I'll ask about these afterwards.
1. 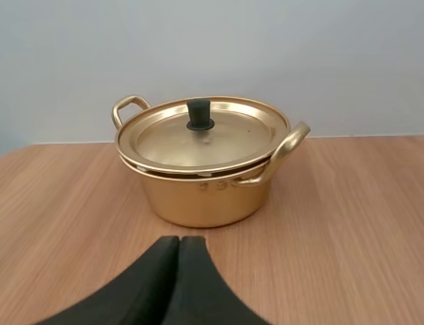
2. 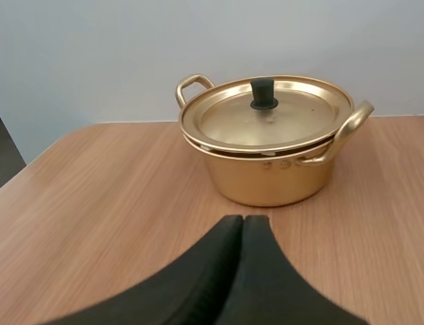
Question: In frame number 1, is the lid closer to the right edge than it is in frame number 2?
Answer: no

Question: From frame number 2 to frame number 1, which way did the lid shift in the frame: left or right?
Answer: left

